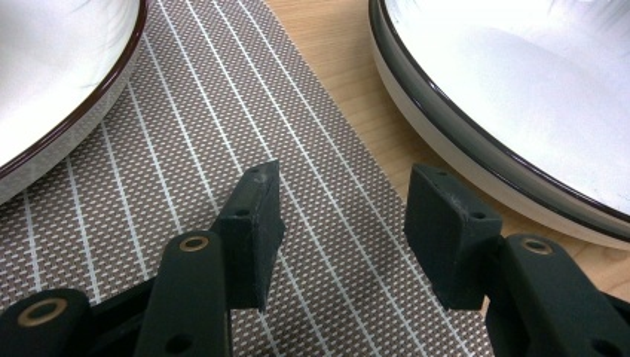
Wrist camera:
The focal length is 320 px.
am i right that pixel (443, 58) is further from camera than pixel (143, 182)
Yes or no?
Yes.
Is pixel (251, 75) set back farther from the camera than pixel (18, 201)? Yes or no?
Yes.
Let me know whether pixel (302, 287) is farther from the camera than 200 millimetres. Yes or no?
No.
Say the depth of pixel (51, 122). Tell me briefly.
Approximately 106 millimetres.
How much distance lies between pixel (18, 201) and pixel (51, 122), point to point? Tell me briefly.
Somewhere around 27 millimetres.
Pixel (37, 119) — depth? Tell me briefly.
The depth is 106 millimetres.
